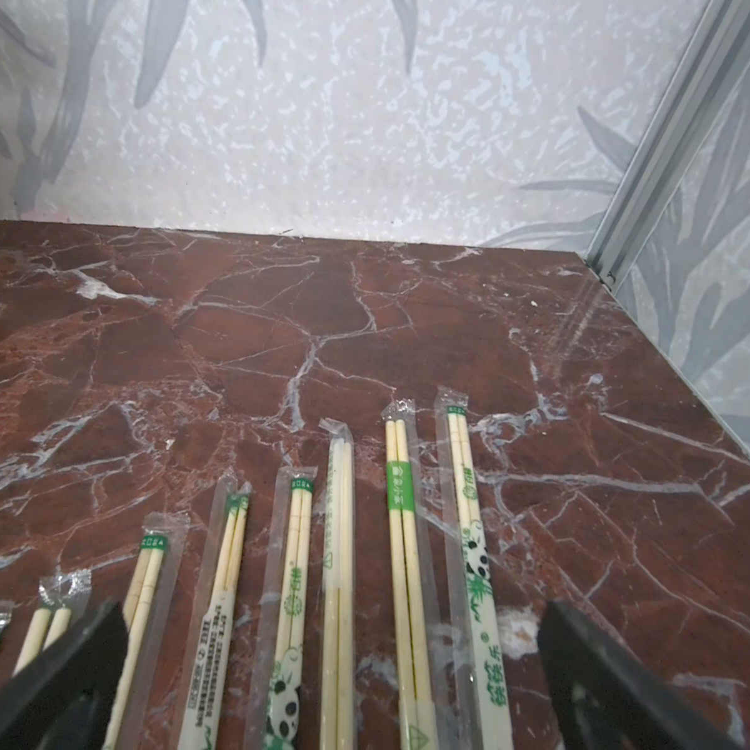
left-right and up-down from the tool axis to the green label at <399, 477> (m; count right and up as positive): [+0.035, -0.054]
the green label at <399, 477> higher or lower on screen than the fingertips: higher
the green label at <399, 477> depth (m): 0.219
